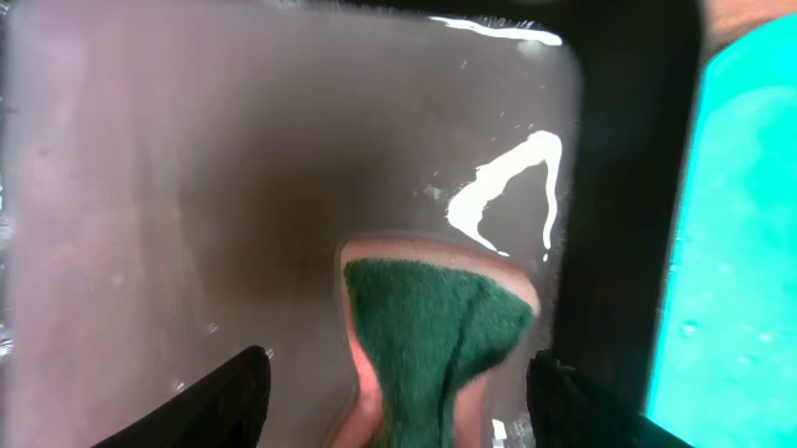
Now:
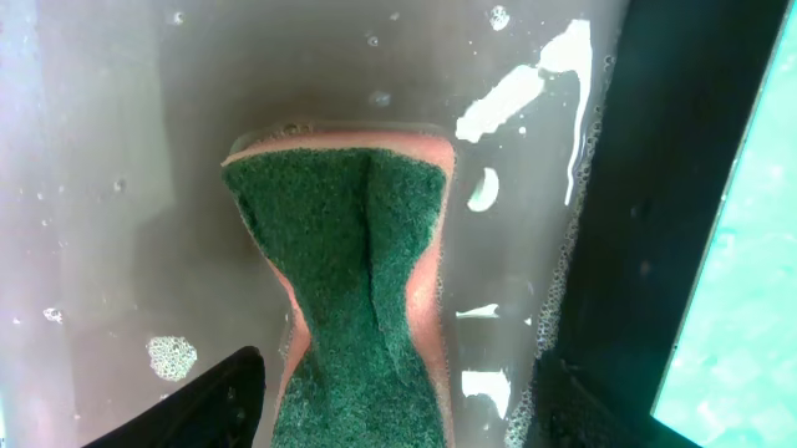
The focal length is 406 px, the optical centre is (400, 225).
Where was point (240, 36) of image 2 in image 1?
[251, 168]
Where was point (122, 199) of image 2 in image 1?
[140, 307]
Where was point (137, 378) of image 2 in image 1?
out of view
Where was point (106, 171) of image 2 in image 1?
[127, 282]
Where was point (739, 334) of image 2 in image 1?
[719, 422]
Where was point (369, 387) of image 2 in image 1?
out of view
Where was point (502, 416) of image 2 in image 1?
out of view
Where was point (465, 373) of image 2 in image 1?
out of view
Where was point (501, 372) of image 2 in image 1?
out of view
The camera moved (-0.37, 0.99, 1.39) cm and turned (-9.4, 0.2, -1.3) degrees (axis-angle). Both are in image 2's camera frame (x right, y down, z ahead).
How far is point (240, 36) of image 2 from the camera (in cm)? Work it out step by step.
Match in image 1: (251, 168)
Lens distortion: small
With the camera's turn undone = (251, 168) rotated by (9.4, -0.2, 1.3) degrees = (246, 94)
Parallax in y = 94 - 36 = 58 px
Pixels from centre = 94 - 225 = -131 px
Depth = (focal length · move down - pixels from centre · move ahead) / parallax = (406 · 0.99 - (-131) · 1.39) / 58 = (401.94 - (-182.09)) / 58 = 584.03 / 58 = 10.1 cm
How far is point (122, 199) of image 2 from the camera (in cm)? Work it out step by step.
Match in image 1: (140, 307)
Lens distortion: small
With the camera's turn undone = (140, 307) rotated by (9.4, -0.2, 1.3) degrees = (142, 234)
Parallax in y = 234 - 199 = 35 px
Pixels from centre = 234 - 225 = 9 px
Depth = (focal length · move down - pixels from centre · move ahead) / parallax = (406 · 0.99 - 9 · 1.39) / 35 = (401.94 - 12.51) / 35 = 389.43 / 35 = 11.1 cm
